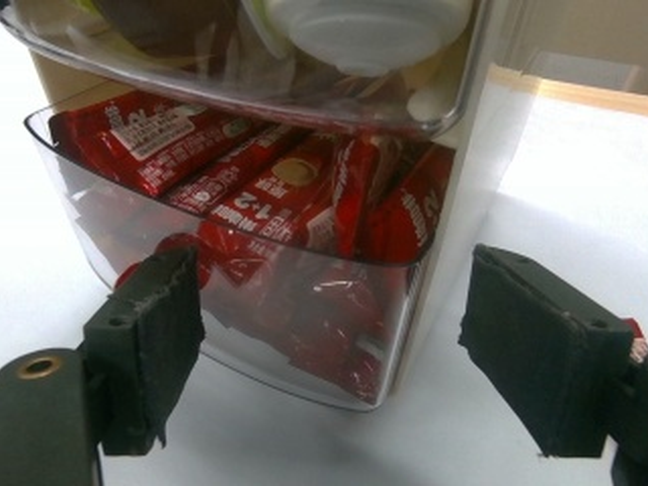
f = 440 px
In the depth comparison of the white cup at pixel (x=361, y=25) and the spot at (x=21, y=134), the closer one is the white cup at pixel (x=361, y=25).
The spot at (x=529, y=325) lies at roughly 8 cm from the camera.
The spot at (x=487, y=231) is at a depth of 22 cm.
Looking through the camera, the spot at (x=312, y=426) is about 14 cm away.
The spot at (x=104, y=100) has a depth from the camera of 12 cm.
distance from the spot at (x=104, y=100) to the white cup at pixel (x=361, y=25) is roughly 9 cm
